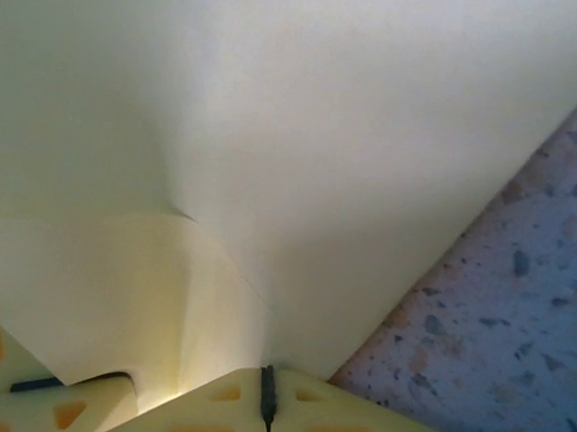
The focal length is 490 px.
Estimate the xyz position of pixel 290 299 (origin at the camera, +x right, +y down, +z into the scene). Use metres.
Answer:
(0.000, 0.014, 0.084)

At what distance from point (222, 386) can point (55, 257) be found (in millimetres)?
34

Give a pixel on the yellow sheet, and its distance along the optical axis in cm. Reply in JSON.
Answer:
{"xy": [238, 75], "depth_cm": 7.3}

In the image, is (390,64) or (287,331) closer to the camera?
(390,64)

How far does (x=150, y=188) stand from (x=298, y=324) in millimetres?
34

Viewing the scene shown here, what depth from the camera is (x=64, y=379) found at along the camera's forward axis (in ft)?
0.281

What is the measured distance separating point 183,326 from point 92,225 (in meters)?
0.033

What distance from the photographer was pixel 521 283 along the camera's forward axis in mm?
64

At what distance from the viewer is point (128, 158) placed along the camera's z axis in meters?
0.075

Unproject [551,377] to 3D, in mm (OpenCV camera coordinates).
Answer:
(33, 20, 62)

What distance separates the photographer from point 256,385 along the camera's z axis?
0.269ft

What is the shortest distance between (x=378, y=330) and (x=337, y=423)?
0.054 ft

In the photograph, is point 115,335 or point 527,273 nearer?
point 527,273

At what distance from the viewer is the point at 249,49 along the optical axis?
7.1cm

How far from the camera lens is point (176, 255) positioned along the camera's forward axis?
0.289 ft

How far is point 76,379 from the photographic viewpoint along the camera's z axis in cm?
8.7

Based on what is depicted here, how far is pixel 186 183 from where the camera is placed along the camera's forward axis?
0.271 feet
